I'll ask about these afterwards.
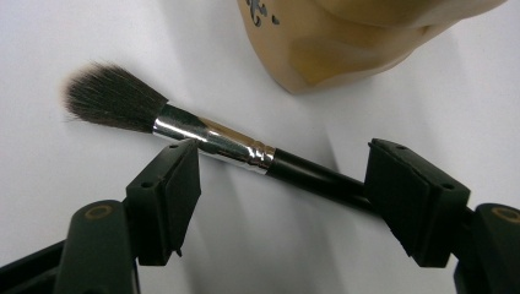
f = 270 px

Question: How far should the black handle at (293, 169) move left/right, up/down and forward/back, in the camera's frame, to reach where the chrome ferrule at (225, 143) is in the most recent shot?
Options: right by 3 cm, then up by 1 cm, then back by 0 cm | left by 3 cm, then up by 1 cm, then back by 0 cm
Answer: left by 3 cm, then up by 1 cm, then back by 0 cm

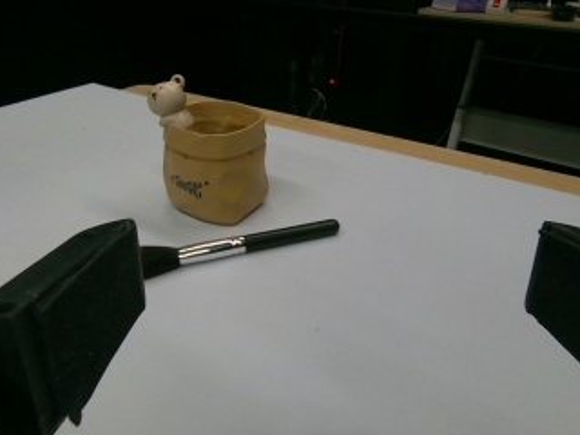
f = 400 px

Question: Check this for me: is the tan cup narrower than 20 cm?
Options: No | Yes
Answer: Yes

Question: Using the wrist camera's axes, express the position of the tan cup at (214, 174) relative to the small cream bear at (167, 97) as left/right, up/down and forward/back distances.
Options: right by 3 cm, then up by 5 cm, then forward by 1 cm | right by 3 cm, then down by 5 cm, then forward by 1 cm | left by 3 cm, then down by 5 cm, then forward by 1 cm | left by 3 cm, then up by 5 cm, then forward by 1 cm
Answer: right by 3 cm, then down by 5 cm, then forward by 1 cm

